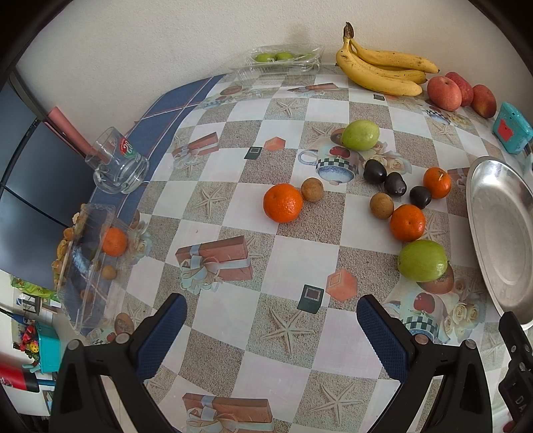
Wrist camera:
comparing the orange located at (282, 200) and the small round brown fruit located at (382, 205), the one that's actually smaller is the small round brown fruit.
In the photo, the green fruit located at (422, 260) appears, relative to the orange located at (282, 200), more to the right.
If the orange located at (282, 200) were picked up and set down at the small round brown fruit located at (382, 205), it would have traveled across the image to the right.
